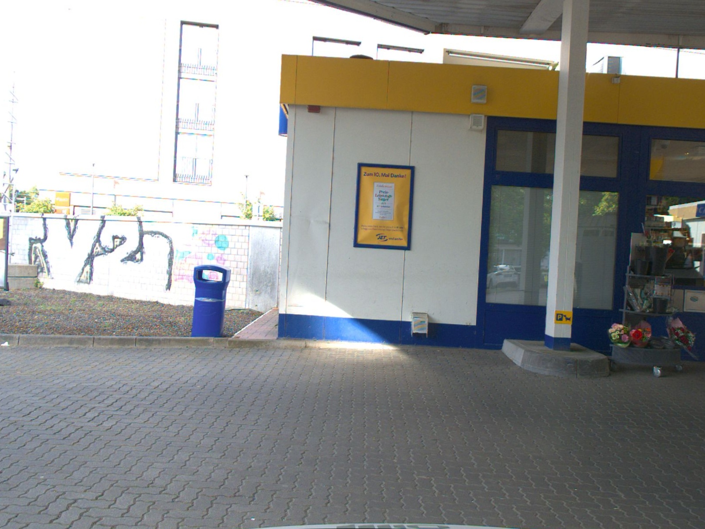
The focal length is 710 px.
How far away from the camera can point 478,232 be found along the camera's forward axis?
924cm

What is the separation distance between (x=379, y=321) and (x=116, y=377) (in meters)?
3.38

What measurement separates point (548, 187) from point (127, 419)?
5.97m

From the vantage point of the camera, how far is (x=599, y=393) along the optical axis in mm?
7142

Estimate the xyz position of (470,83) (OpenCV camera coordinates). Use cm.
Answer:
(152, -222, 914)

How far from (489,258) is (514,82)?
2.19 metres

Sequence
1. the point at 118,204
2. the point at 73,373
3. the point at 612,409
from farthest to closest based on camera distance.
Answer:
the point at 118,204 > the point at 73,373 > the point at 612,409

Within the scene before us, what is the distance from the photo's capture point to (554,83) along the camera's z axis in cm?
912

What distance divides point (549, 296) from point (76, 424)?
604 centimetres

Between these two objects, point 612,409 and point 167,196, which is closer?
point 612,409

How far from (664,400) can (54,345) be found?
7.29 meters

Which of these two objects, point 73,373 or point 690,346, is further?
point 690,346

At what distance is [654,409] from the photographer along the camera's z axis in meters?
6.59

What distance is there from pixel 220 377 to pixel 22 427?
7.11 ft

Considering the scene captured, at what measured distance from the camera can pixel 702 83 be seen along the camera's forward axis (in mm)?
9125

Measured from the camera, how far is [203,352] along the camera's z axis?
8.89 meters

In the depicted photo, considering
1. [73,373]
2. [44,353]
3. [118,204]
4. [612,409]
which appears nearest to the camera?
[612,409]

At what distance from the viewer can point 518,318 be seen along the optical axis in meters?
9.28

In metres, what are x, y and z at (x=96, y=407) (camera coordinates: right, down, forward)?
(-2.27, 1.20, 6.31)

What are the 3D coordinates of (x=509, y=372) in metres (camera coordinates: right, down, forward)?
(1.76, 1.15, 7.98)

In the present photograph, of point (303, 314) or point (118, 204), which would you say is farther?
point (118, 204)

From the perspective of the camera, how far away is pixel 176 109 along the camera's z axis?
129 ft

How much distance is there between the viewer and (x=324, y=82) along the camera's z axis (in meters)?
9.09
